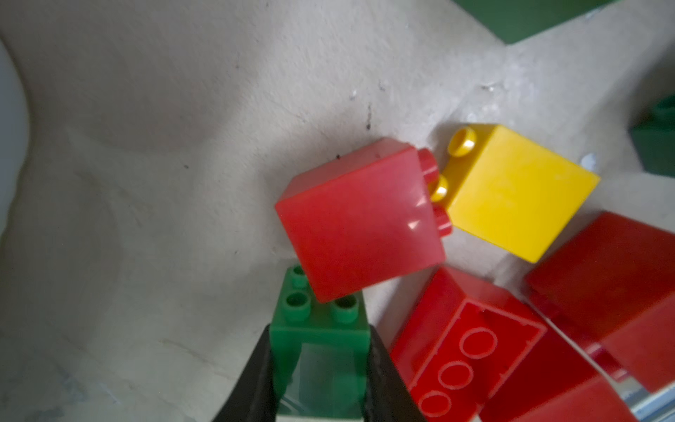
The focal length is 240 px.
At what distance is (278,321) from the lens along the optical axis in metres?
0.078

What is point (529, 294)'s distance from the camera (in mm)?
103

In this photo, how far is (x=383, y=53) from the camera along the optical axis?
80mm

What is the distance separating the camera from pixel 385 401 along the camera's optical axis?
0.059 m

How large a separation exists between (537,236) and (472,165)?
1.37 inches

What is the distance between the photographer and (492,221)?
0.080m

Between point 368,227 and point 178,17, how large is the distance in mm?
90

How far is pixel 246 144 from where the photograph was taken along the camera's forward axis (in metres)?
0.090

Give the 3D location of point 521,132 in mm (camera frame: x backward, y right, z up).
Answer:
(-85, 71, 24)

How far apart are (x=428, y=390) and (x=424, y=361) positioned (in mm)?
17

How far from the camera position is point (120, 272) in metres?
0.110

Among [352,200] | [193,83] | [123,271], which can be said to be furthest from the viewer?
[123,271]

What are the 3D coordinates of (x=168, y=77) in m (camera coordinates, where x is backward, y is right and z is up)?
(-0.084, -0.056, 0.042)

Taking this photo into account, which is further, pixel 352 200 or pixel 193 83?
pixel 193 83

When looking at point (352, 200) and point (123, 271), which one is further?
point (123, 271)

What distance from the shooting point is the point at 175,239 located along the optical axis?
0.103m

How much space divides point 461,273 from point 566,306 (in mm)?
35
